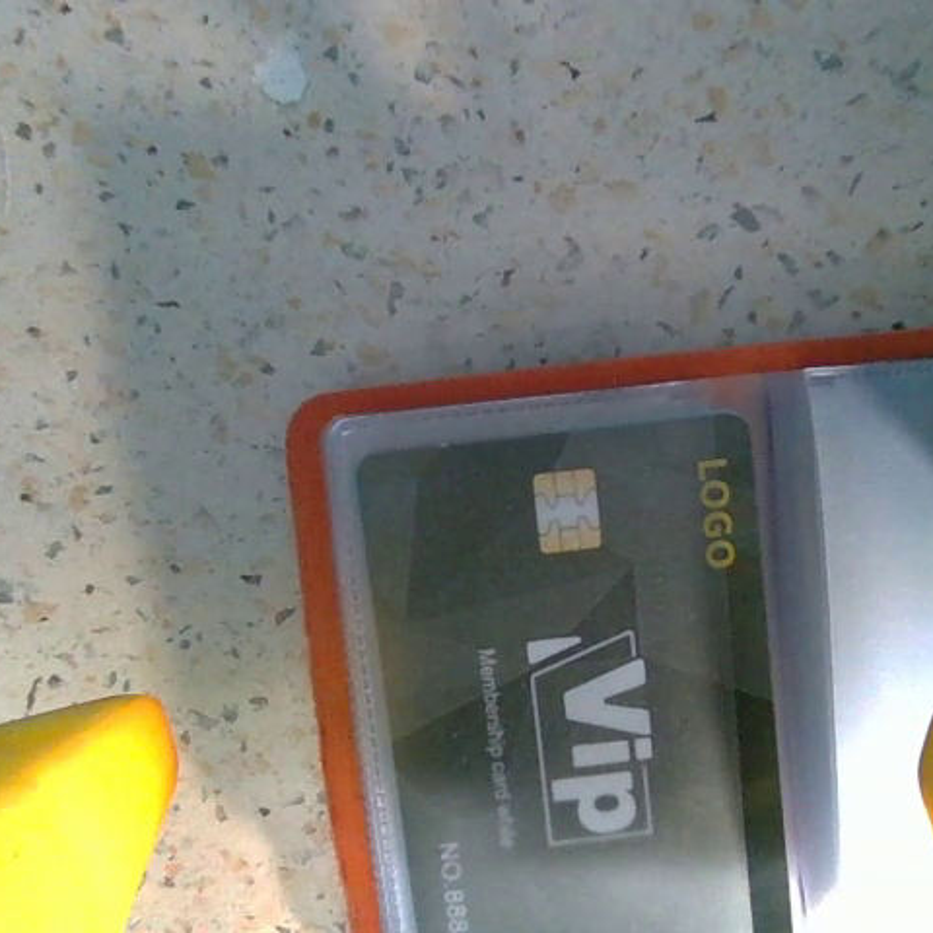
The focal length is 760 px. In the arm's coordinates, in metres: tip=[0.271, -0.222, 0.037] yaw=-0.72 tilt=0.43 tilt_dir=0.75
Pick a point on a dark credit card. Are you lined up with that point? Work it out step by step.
Dark credit card: pixel (566, 582)
Going straight down, the gripper lands at: (540, 697)
Offset right in the image: about 0.004 m
Offset up in the image: about 0.017 m
Image right, in the arm's axes = (cos(yaw), sin(yaw)) = (cos(-0.72), sin(-0.72)) = (0.752, -0.659)
Image up, in the arm's axes = (-sin(yaw), cos(yaw)) = (0.659, 0.752)
Move = offset right * image right + offset up * image up = 0.004 * (0.752, -0.659) + 0.017 * (0.659, 0.752) = (0.014, 0.010) m
Goal = tip + move = (0.271, -0.222) + (0.014, 0.010) = (0.285, -0.212) m
Distance to move = sqrt(0.014^2 + 0.010^2) = 0.017 m
Lined up (within 0.02 m)? 0.017 < 0.02, so yes
